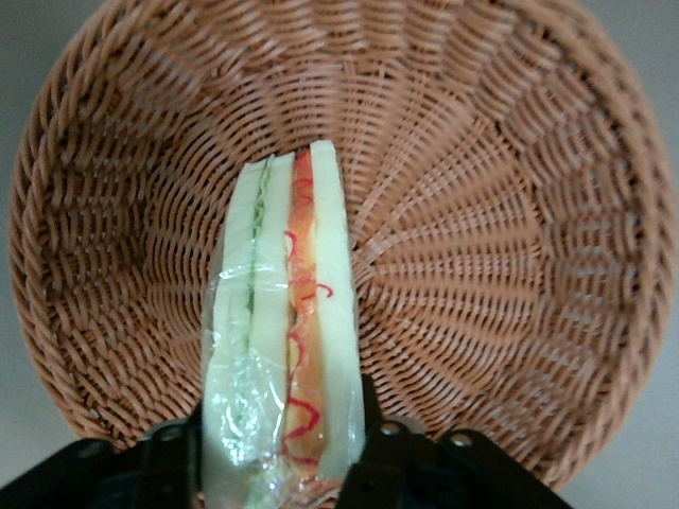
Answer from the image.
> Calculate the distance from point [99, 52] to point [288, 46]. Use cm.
8.0
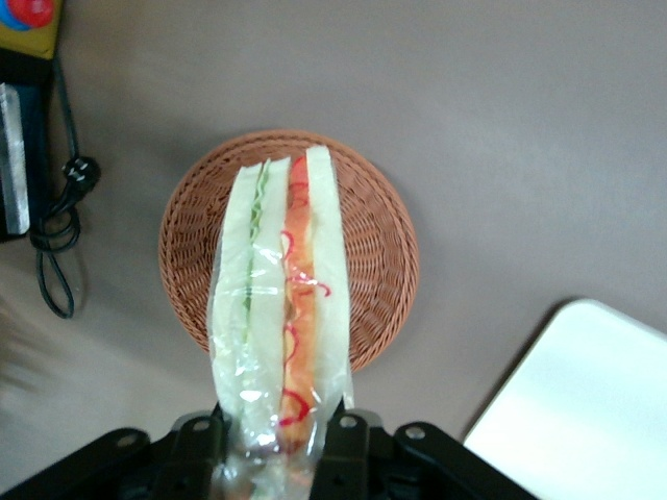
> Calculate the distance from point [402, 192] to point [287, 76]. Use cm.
18.3
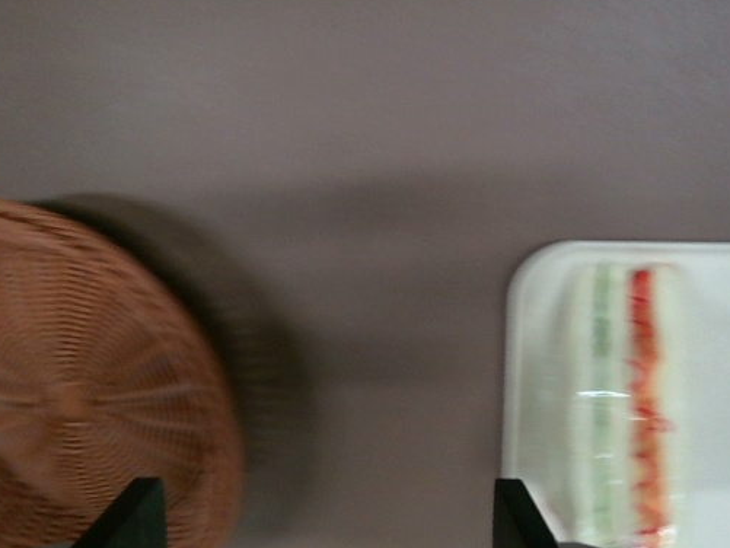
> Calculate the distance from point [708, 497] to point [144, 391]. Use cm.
36.1
